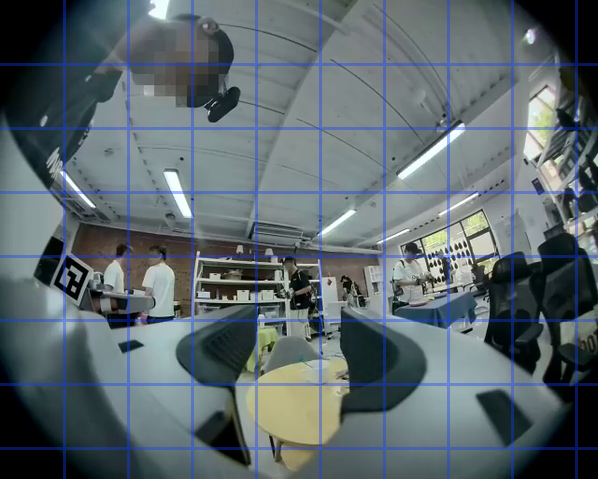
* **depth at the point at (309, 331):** 2.87 m
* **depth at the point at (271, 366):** 0.80 m
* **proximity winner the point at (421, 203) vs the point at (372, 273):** the point at (421, 203)
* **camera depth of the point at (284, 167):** 2.08 m
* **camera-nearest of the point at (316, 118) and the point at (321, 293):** the point at (316, 118)
